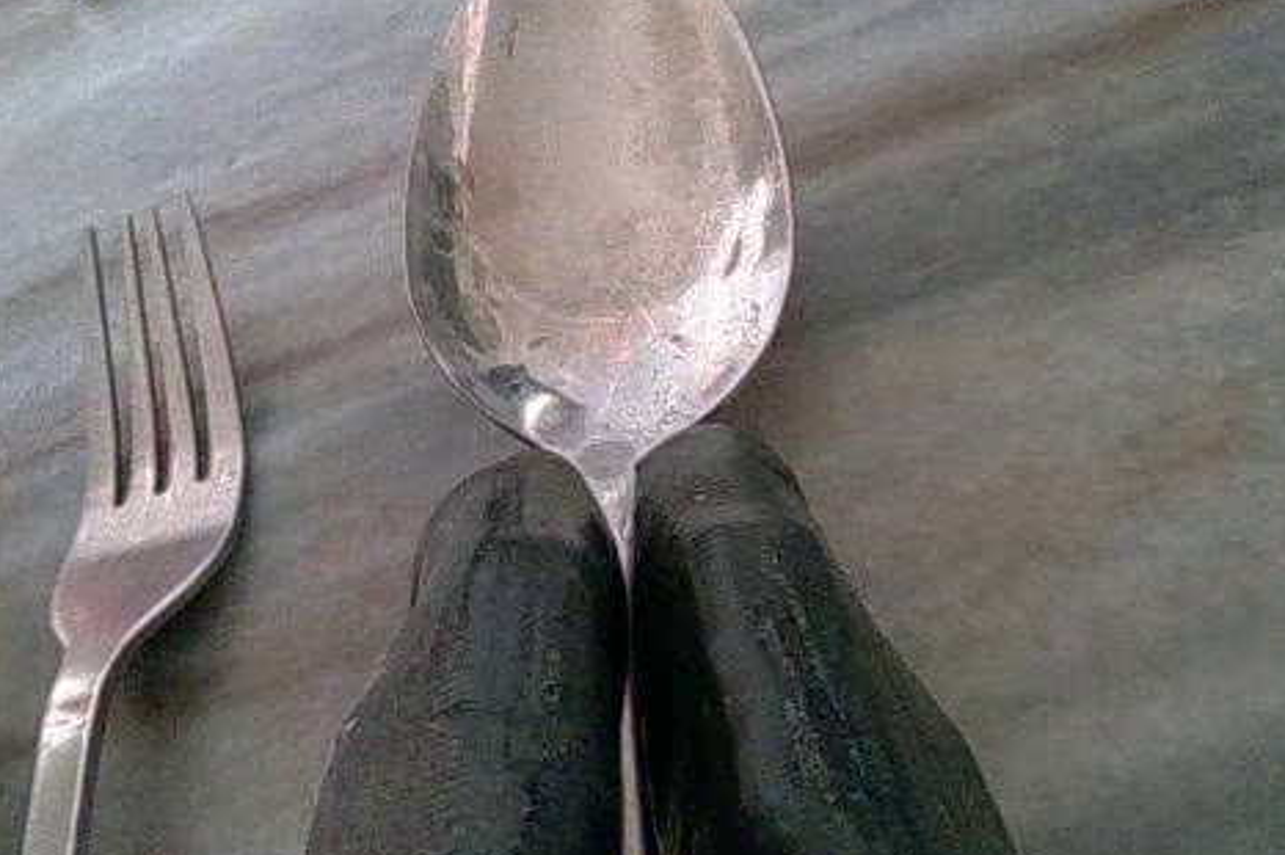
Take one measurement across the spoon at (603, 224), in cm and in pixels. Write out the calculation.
Real size ≈ 4.3 cm
Endpoints: (421, 118), (774, 324)
Size in pixels = √((774 − 421)² + (324 − 118)²) = 409 px
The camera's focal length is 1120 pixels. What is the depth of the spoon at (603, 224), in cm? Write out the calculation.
Distance = focal length × real size / size in pixels = 1120 × 4.3 / 409 = 11.8 cm
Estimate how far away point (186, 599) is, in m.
0.118
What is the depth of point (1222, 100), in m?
0.117
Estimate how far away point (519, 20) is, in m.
0.119
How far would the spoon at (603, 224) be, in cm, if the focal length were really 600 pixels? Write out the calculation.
Distance = focal length × real size / size in pixels = 600 × 4.3 / 409 = 6.3 cm
